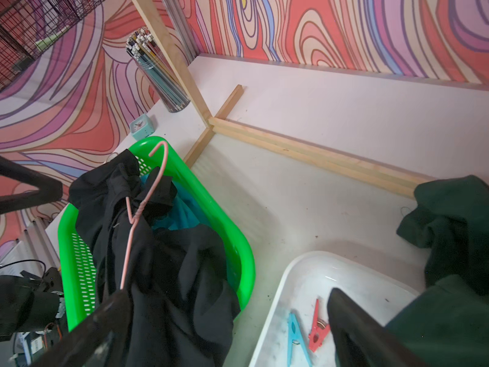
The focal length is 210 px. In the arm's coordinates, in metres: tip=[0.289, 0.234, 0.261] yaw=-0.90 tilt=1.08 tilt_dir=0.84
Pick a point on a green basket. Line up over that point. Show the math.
Green basket: pixel (79, 272)
Spot straight below the gripper: (285, 321)
Error right in the picture ≈ -0.329 m
Error up in the picture ≈ 0.065 m
Picture right, in the arm's axes = (cos(yaw), sin(yaw)) = (cos(-0.90), sin(-0.90)) = (0.622, -0.783)
Picture up, in the arm's axes = (-sin(yaw), cos(yaw)) = (0.783, 0.622)
Move = error right * picture right + error up * picture up = -0.329 * (0.622, -0.783) + 0.065 * (0.783, 0.622) = (-0.154, 0.298) m
Target = tip + move = (0.289, 0.234) + (-0.154, 0.298) = (0.135, 0.532) m
Length of the move = sqrt((-0.154)^2 + 0.298^2) = 0.335 m
Lined up before the move (within 0.02 m)? 0.335 >= 0.02, so no
